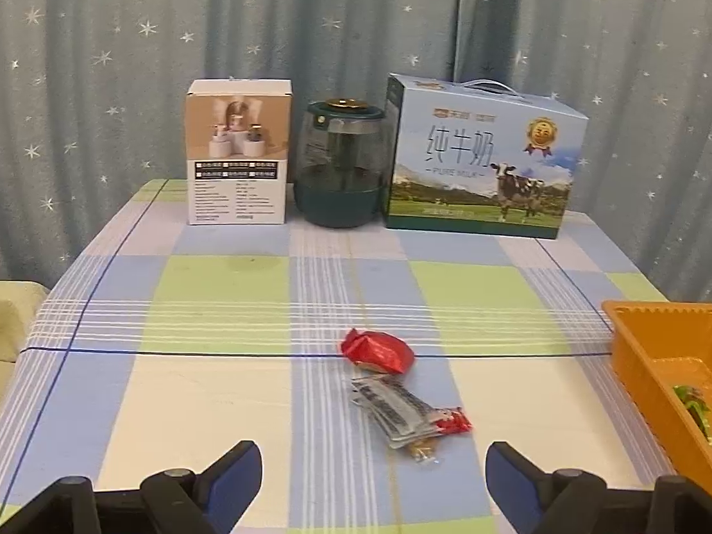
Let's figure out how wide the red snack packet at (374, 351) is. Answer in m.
0.034 m.
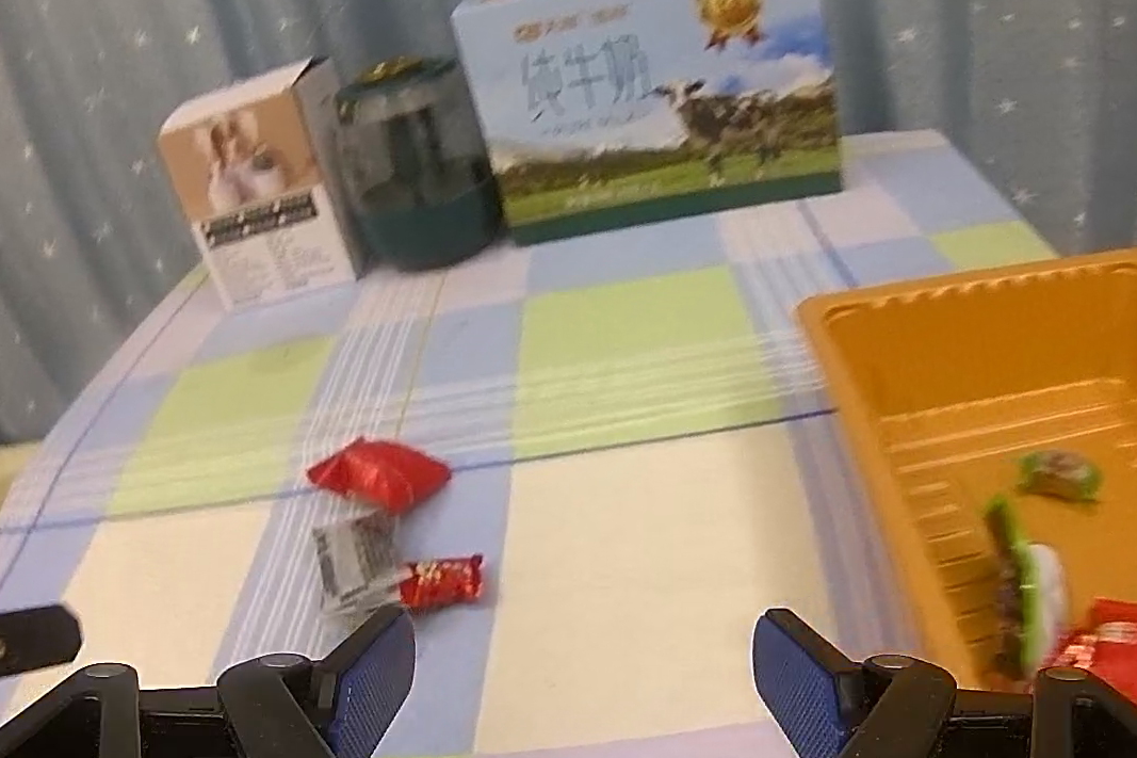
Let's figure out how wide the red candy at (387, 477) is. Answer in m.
0.035 m.
